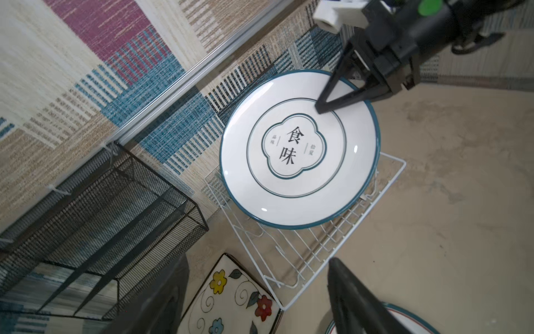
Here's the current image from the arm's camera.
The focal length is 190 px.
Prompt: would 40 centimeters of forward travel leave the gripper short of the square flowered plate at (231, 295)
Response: nope

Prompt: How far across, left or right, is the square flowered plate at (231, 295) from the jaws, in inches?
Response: left 2.5 inches

